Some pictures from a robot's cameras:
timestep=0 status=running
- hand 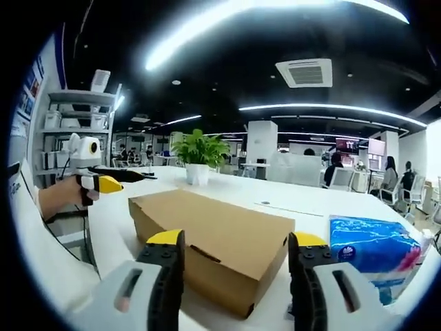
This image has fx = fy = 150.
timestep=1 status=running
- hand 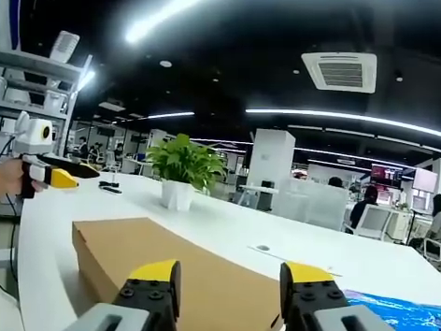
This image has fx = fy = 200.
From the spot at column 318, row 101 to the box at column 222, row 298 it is 385 centimeters.
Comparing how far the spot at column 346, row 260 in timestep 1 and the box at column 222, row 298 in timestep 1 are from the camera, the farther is the spot at column 346, row 260 in timestep 1.
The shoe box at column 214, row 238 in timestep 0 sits 16 centimeters from the camera.
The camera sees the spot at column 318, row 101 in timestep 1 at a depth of 325 centimeters.
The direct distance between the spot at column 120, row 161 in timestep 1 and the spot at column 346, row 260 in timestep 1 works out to 561 centimeters.
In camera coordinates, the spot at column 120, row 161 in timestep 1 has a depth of 504 centimeters.
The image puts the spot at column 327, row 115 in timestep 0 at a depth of 398 centimeters.
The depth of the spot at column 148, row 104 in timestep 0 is 387 centimeters.
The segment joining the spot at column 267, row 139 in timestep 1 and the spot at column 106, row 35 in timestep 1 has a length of 461 centimeters.
